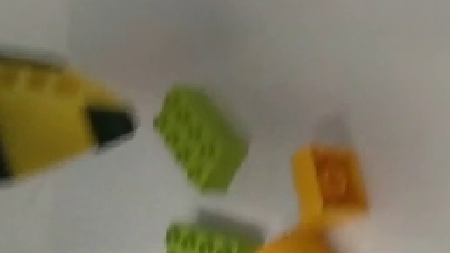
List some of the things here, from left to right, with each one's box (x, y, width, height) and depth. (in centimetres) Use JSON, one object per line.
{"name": "green toy block", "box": [153, 87, 95, 105], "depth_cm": 37.8}
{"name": "orange toy block", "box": [293, 145, 75, 84], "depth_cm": 30.6}

